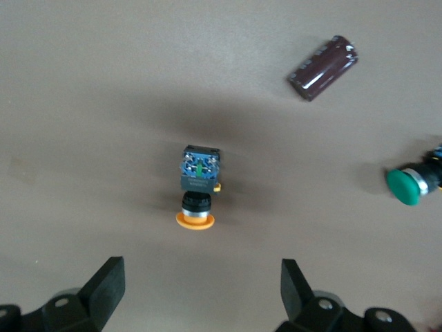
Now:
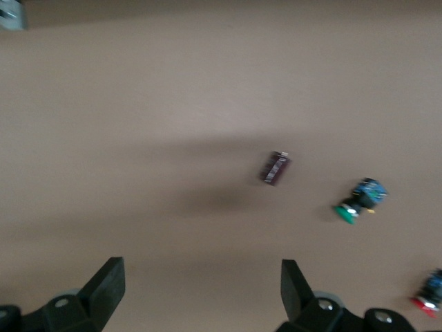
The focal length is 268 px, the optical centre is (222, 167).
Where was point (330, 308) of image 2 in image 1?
on the gripper
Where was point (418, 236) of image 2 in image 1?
out of view
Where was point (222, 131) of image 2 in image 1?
out of view
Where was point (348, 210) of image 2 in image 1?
[417, 182]
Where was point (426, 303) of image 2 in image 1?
out of view
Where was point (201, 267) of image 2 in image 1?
[146, 205]
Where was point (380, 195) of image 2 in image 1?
out of view
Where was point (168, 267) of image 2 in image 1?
[92, 190]
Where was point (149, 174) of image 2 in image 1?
[92, 13]
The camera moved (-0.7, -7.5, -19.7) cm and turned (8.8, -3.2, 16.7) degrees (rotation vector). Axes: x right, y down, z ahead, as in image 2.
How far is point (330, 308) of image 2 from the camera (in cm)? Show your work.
Match in image 1: it moves with the camera, so can't triangulate
Depth by eye ≈ 10.1 cm
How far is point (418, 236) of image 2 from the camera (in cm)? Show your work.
Match in image 1: out of view, so can't triangulate
Depth by eye ≈ 46.7 cm
